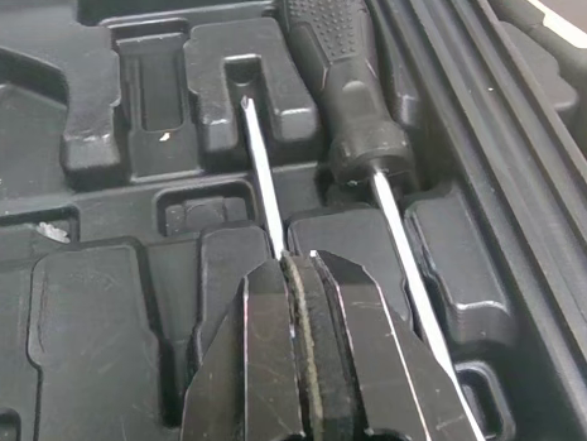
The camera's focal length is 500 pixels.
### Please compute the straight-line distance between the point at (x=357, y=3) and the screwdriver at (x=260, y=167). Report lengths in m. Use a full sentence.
Going straight from the point at (x=357, y=3) to the screwdriver at (x=260, y=167) covers 0.061 m.

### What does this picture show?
A dark gripper is positioned over a black molded plastic tool case holding screwdrivers with metal shafts.

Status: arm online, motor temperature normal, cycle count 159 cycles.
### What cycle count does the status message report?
The status message reports a count of 159 cycles.

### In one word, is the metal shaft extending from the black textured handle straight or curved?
Straight

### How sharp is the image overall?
Slightly soft and blurry

